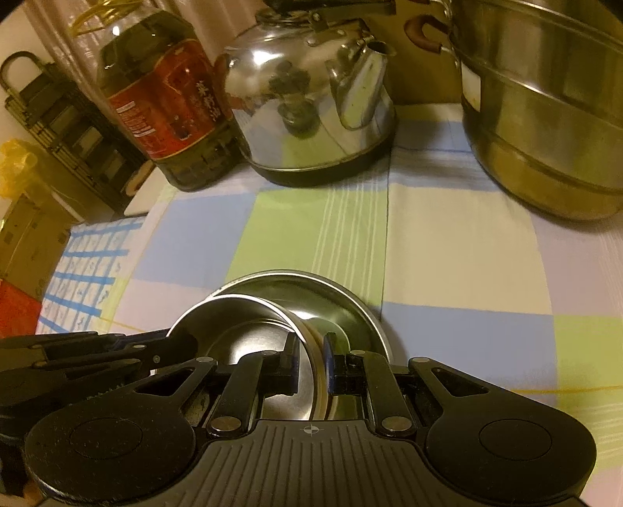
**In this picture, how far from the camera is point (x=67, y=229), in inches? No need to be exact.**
47 inches.

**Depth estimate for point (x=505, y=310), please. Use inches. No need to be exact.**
9 inches.

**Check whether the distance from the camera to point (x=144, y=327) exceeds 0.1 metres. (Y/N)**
Y.

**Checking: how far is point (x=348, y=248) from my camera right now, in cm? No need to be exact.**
30 centimetres.

